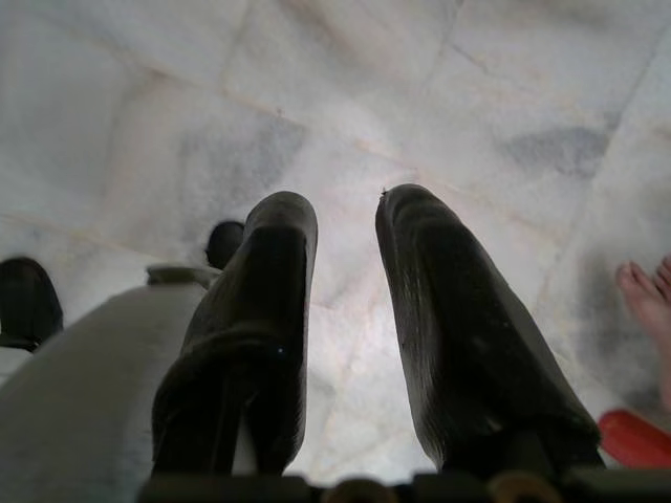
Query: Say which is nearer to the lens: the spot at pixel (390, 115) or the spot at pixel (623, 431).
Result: spot at pixel (390, 115)
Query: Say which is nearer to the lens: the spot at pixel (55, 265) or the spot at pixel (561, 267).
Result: spot at pixel (55, 265)
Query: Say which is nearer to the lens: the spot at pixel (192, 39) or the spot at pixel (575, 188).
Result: spot at pixel (192, 39)
